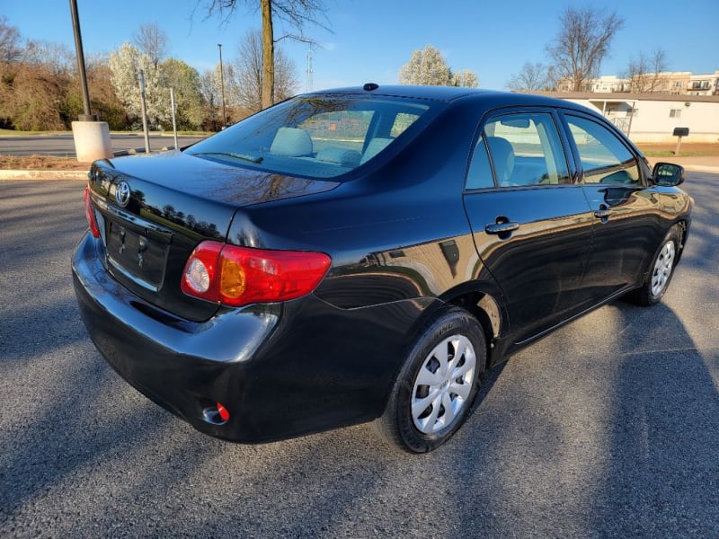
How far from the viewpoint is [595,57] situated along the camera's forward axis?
57.9 meters

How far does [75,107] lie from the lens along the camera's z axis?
39.4 metres

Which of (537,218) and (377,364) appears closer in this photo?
(377,364)

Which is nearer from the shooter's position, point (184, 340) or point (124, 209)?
point (184, 340)

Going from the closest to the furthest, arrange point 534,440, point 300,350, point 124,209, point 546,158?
1. point 300,350
2. point 124,209
3. point 534,440
4. point 546,158

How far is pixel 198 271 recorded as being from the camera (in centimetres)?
177

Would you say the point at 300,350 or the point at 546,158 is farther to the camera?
the point at 546,158

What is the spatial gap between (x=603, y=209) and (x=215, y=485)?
8.77 feet

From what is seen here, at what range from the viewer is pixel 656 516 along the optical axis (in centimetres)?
200

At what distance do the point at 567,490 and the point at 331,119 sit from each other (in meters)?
2.13

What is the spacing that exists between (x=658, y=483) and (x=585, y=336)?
1.67 m

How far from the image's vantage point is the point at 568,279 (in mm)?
2934

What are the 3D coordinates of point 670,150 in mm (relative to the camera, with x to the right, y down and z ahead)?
(20937, -8030, 33812)

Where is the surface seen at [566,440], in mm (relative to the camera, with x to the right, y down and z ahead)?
(1026, 848, 2484)

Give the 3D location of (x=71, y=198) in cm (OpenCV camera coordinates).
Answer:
(-486, -121, 847)

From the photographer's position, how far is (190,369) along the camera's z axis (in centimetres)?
174

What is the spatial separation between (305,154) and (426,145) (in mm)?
601

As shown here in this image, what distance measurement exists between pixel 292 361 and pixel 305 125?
4.82ft

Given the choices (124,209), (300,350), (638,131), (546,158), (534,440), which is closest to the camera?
(300,350)

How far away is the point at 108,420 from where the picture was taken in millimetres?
2447

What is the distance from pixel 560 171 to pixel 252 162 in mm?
1767

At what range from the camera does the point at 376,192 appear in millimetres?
1972

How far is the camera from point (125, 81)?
159 feet
